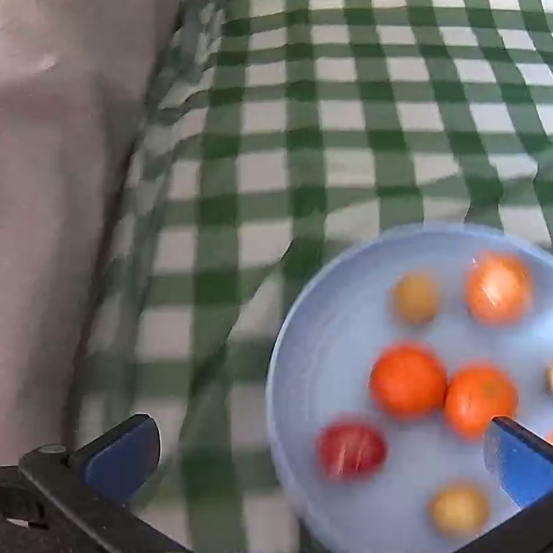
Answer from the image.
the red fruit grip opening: 3 centimeters
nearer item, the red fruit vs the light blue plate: the red fruit
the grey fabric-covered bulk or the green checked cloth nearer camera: the grey fabric-covered bulk
